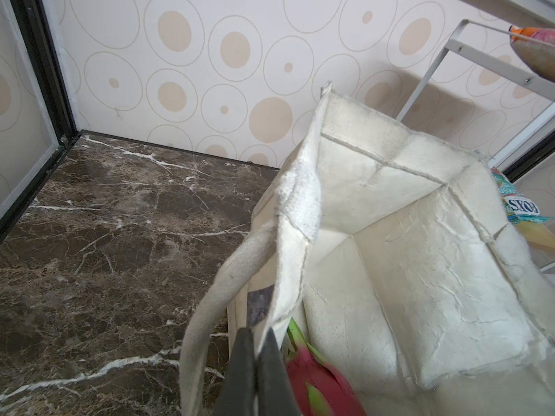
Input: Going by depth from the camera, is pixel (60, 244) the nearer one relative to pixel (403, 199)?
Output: No.
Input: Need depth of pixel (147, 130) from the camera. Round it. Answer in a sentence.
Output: It's about 51 cm away.
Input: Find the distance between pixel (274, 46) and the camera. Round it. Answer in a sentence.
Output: I'd say 45 cm.
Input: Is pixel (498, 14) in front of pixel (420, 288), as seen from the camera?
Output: No.
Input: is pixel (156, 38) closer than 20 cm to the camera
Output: No.
